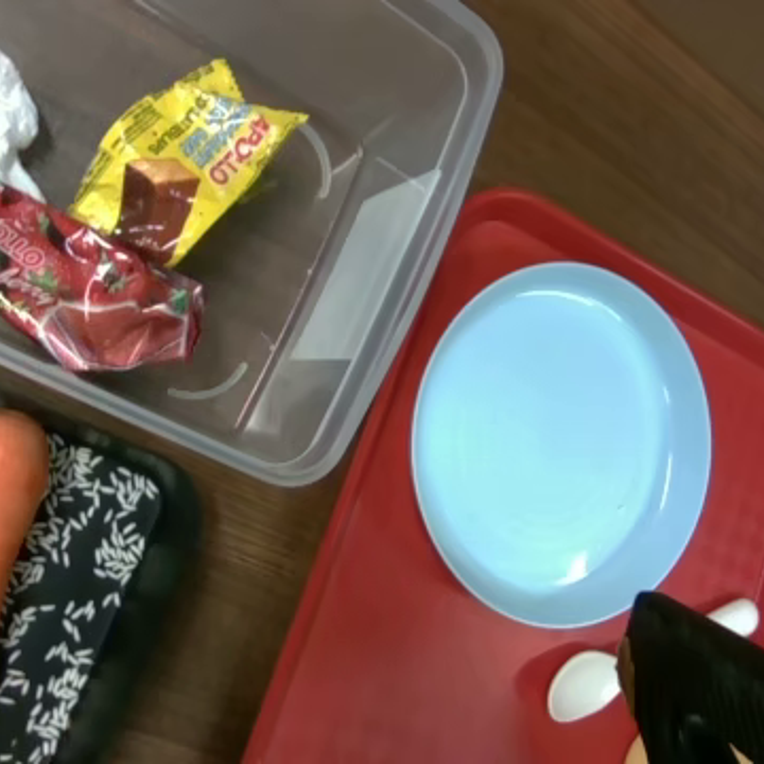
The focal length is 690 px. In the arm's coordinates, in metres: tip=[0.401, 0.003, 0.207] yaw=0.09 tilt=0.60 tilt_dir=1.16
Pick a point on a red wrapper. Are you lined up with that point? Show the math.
Red wrapper: at (109, 308)
Spot straight below the gripper: (138, 487)
Gap right in the image ≈ -0.016 m
Gap up in the image ≈ 0.071 m
Image right, in the arm's axes = (cos(yaw), sin(yaw)) = (cos(0.09), sin(0.09)) = (0.996, 0.090)
Image up, in the arm's axes = (-sin(yaw), cos(yaw)) = (-0.090, 0.996)
Move = gap right × image right + gap up × image up = -0.016 × (0.996, 0.090) + 0.071 × (-0.090, 0.996) = (-0.022, 0.069) m
Goal = tip + move = (0.401, 0.003) + (-0.022, 0.069) = (0.379, 0.072) m
Length of the move = √((-0.022)² + 0.069²) = 0.072 m
Lined up (within 0.02 m)? 0.072 ≥ 0.02, so no
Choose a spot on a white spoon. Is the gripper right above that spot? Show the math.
White spoon: at (584, 688)
Spot straight below the gripper: (138, 487)
Gap right in the image ≈ 0.230 m
Gap up in the image ≈ -0.109 m
Image right, in the arm's axes = (cos(yaw), sin(yaw)) = (cos(0.09), sin(0.09)) = (0.996, 0.090)
Image up, in the arm's axes = (-sin(yaw), cos(yaw)) = (-0.090, 0.996)
Move = gap right × image right + gap up × image up = 0.230 × (0.996, 0.090) + (-0.109) × (-0.090, 0.996) = (0.239, -0.088) m
Goal = tip + move = (0.401, 0.003) + (0.239, -0.088) = (0.640, -0.085) m
Length of the move = √(0.239² + (-0.088)²) = 0.255 m
Lined up (within 0.02 m)? 0.255 ≥ 0.02, so no
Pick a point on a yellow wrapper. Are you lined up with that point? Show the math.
Yellow wrapper: at (189, 147)
Spot straight below the gripper: (138, 487)
Gap right in the image ≈ 0.013 m
Gap up in the image ≈ 0.138 m
Image right, in the arm's axes = (cos(yaw), sin(yaw)) = (cos(0.09), sin(0.09)) = (0.996, 0.090)
Image up, in the arm's axes = (-sin(yaw), cos(yaw)) = (-0.090, 0.996)
Move = gap right × image right + gap up × image up = 0.013 × (0.996, 0.090) + 0.138 × (-0.090, 0.996) = (0.001, 0.139) m
Goal = tip + move = (0.401, 0.003) + (0.001, 0.139) = (0.402, 0.142) m
Length of the move = √(0.001² + 0.139²) = 0.139 m
Lined up (within 0.02 m)? 0.139 ≥ 0.02, so no
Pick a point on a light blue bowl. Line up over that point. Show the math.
Light blue bowl: at (561, 417)
Spot straight below the gripper: (138, 487)
Gap right in the image ≈ 0.223 m
Gap up in the image ≈ 0.033 m
Image right, in the arm's axes = (cos(yaw), sin(yaw)) = (cos(0.09), sin(0.09)) = (0.996, 0.090)
Image up, in the arm's axes = (-sin(yaw), cos(yaw)) = (-0.090, 0.996)
Move = gap right × image right + gap up × image up = 0.223 × (0.996, 0.090) + 0.033 × (-0.090, 0.996) = (0.219, 0.053) m
Goal = tip + move = (0.401, 0.003) + (0.219, 0.053) = (0.620, 0.056) m
Length of the move = √(0.219² + 0.053²) = 0.225 m
Lined up before the move (within 0.02 m)? 0.225 ≥ 0.02, so no
